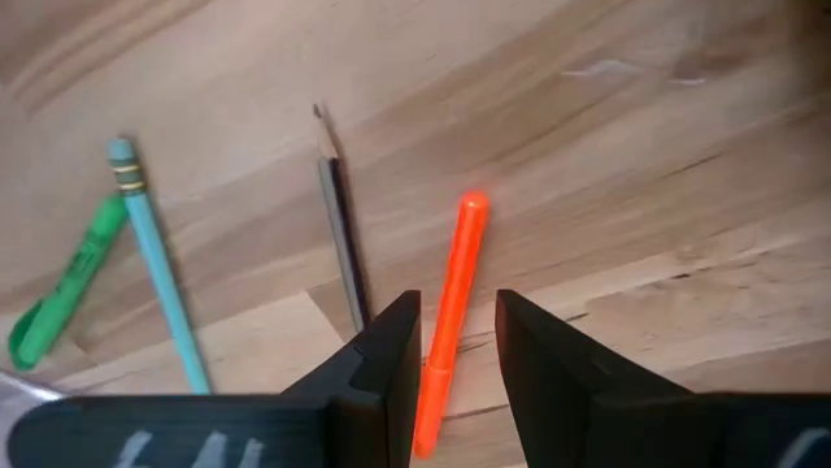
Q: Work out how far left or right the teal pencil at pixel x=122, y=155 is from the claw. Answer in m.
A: Left 0.121 m.
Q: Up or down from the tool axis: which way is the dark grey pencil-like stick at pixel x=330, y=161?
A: Up.
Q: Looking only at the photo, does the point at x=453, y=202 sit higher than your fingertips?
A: Yes.
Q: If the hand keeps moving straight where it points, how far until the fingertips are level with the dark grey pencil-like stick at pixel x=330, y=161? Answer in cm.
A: Approximately 4.6 cm.
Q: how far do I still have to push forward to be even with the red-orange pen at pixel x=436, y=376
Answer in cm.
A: Approximately 4.9 cm.
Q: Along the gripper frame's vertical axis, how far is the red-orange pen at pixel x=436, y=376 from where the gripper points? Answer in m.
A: Down 0.062 m.
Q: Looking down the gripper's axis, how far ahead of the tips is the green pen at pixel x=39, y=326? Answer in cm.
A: Approximately 8.2 cm.
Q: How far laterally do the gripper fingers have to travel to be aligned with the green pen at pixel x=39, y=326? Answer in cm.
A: Left 20.1 cm.
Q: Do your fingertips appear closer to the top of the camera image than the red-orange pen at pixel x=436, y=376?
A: Yes.
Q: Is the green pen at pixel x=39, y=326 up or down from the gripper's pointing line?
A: Down.
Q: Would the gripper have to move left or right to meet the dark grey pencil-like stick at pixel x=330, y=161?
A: Left.
